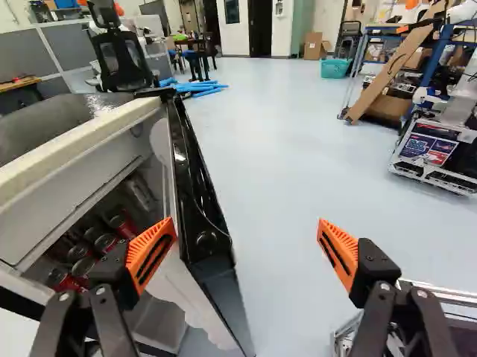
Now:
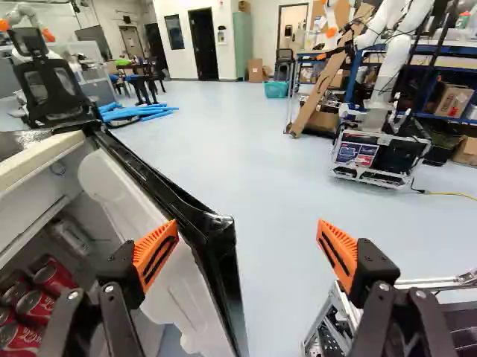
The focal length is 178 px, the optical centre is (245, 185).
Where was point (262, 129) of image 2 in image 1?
[313, 112]
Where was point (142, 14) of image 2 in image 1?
out of view
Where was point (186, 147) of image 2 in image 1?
[233, 126]
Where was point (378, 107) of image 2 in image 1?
[464, 96]
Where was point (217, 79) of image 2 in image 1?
[269, 55]
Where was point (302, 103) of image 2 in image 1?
[366, 84]
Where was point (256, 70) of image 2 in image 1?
[313, 45]
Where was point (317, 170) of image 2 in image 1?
[372, 163]
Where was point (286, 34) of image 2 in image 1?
[354, 4]
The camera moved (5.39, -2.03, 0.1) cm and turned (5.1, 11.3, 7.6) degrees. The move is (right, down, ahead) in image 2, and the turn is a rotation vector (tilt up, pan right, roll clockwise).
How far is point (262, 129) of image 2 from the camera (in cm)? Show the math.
Match in image 1: (313, 112)
Lens distortion: small
Without the rotation = (313, 112) rotated by (-5.1, -11.3, -7.6) degrees = (265, 127)
Shift in x = 265 - 262 = 3 px, too small to triangulate
Depth by eye ≈ 262.1 cm
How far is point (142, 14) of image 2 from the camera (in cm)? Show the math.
Match in image 1: out of view, so can't triangulate
Depth by eye ≈ 647.7 cm
